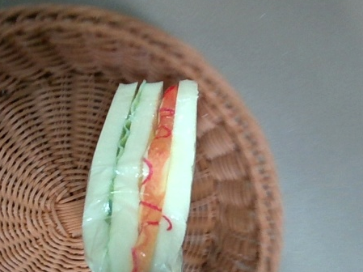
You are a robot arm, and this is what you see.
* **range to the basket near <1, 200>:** 24.1 cm
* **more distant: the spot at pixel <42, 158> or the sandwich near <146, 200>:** The spot at pixel <42, 158>
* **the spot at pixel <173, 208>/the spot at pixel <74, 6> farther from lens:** The spot at pixel <74, 6>
